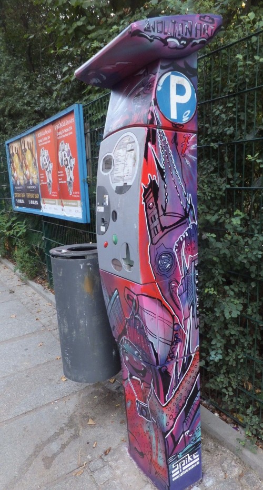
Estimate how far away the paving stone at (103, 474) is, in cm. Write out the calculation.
Edge pixels: (94, 480), (112, 470)
True span ≈ 12.7 cm
Span in pixels = √((112 - 94)² + (480 - 470)²) = 21 px
Focal length ≈ 340 px
Depth = focal length · true span / span in pixels = 340 · 12.7 / 21 = 205.6 cm
